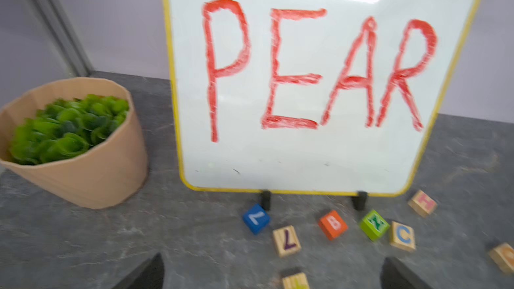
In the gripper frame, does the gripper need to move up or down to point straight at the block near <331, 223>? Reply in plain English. In gripper coordinates, pointing straight at the block near <331, 223> requires the gripper to move down.
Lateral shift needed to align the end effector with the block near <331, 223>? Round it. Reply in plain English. The left/right gap between the gripper fingers and the block near <331, 223> measures 10 cm right.
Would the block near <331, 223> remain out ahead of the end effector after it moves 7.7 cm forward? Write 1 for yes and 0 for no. 1
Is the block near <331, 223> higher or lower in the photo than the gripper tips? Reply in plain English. The block near <331, 223> is higher in the photo.
